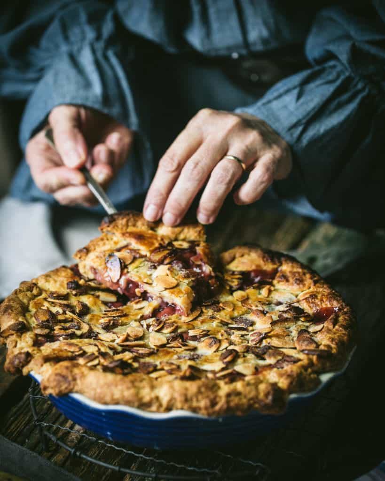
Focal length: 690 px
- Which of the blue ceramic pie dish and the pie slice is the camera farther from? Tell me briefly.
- The pie slice is the more distant one.
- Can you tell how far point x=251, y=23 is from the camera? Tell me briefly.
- I'd say 0.797 m.
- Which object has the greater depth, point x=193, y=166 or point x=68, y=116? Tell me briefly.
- Point x=68, y=116.
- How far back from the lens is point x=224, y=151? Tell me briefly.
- Somewhere near 0.626 m.
